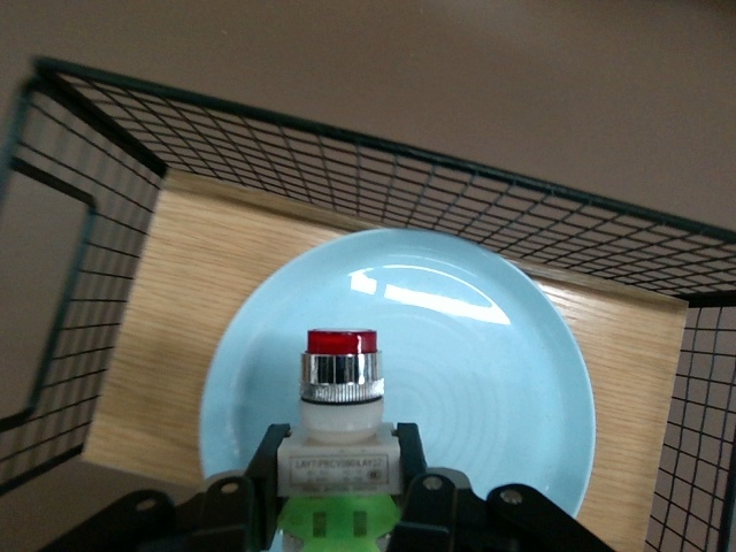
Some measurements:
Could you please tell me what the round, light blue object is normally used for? It is normally used for serving or holding food.
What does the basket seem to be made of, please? It seems to be made of dark-coated metal wire.
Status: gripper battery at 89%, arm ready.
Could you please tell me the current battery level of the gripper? The gripper battery is at 89%.
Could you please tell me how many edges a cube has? Twelve edges
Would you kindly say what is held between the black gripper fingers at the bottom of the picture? A push-button switch with a red top
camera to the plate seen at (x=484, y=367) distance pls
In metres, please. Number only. 0.228
